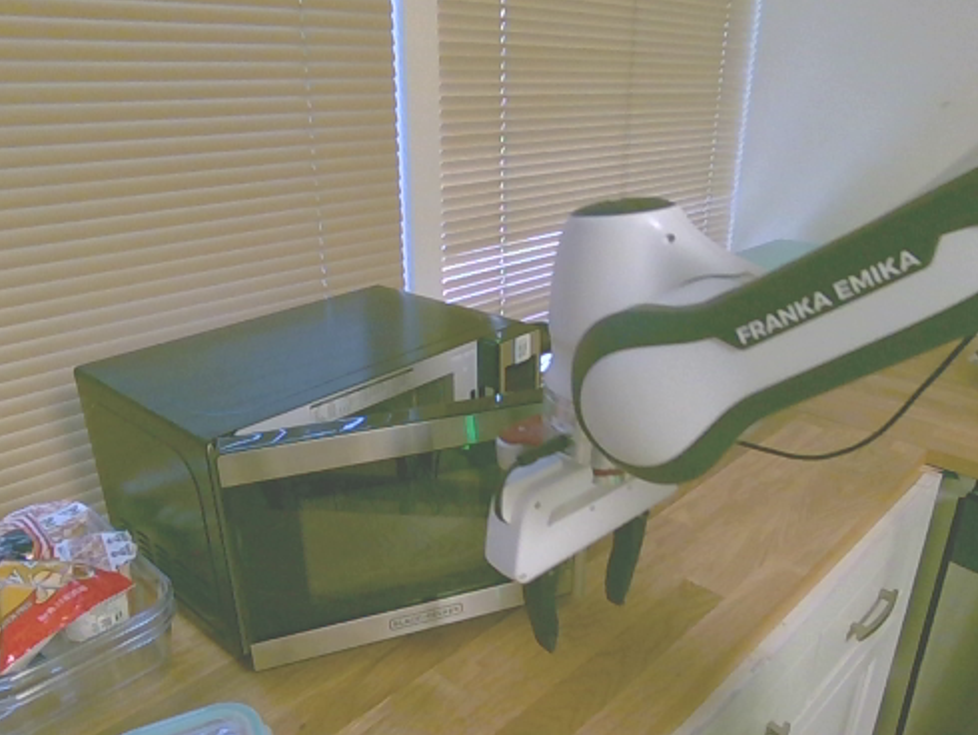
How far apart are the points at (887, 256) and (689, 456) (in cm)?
13.4
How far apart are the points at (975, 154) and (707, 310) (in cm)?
12.5
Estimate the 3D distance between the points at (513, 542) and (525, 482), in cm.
4.2
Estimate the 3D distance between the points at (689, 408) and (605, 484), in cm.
20.8
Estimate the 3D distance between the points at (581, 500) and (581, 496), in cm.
0.4
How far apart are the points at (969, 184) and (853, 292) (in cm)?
5.9
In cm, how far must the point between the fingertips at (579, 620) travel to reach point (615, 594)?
4.2
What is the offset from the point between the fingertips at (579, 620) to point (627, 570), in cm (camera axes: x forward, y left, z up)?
0.2, -4.1, 4.2
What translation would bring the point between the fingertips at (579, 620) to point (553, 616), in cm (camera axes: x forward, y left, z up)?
-5.1, 2.7, 1.6
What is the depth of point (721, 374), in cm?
38.9
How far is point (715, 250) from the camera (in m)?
0.49
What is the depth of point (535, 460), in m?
0.56
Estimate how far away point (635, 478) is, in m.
0.62
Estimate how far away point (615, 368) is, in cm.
41.5
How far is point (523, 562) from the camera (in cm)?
55.9
